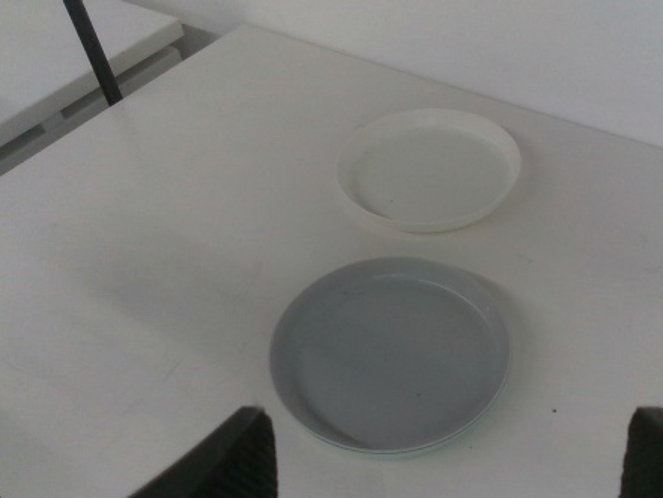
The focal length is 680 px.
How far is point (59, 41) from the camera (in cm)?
92.1
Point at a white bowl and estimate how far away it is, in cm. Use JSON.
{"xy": [430, 169], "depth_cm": 67.8}
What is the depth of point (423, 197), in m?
0.65
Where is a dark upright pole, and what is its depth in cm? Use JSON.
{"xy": [92, 47], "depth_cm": 75.8}
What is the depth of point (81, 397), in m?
0.54
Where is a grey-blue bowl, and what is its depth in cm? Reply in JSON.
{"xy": [388, 354], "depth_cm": 53.7}
